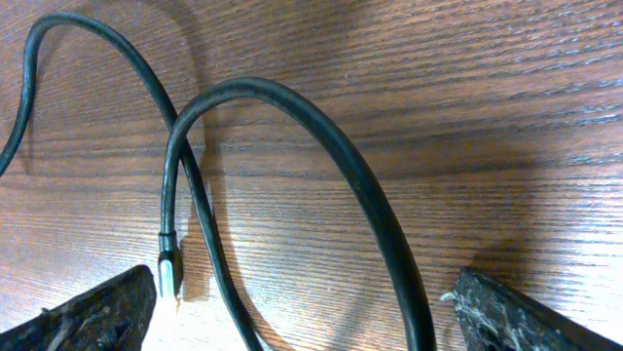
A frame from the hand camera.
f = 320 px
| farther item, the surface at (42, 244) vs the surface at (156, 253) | The surface at (42, 244). |
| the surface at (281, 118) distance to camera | 0.120 metres. |
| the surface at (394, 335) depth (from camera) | 0.110 metres. |
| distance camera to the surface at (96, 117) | 0.172 metres. |
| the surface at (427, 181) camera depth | 0.099 metres. |
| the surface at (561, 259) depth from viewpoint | 0.086 metres. |
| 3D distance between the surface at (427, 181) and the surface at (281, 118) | 0.057 metres. |
